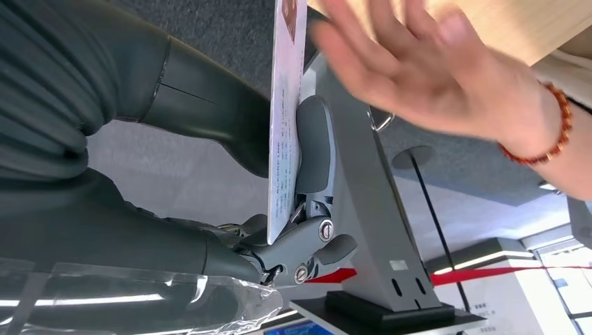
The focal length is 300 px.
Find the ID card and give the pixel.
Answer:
(286, 105)

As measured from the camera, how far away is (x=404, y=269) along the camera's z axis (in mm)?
905

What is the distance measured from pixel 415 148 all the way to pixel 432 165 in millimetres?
353

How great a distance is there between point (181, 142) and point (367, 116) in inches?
38.57

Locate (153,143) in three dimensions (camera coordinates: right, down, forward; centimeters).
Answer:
(-75.3, -14.9, 159.1)

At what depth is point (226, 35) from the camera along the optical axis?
110.9cm

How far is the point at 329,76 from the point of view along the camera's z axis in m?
1.225

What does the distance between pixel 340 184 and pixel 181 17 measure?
2.596 feet

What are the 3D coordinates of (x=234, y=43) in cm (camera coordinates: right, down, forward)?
(-22.9, -48.8, 114.3)

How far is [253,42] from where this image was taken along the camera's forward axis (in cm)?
115.4

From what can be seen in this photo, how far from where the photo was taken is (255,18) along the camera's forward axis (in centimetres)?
106.8

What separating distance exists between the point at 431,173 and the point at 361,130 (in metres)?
1.410

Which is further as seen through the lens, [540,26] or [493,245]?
[493,245]

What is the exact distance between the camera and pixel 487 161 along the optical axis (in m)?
2.311

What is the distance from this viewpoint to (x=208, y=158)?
1.774m

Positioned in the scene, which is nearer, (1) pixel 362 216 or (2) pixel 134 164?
(1) pixel 362 216

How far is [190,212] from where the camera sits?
233.7 centimetres

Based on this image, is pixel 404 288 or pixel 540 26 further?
pixel 404 288
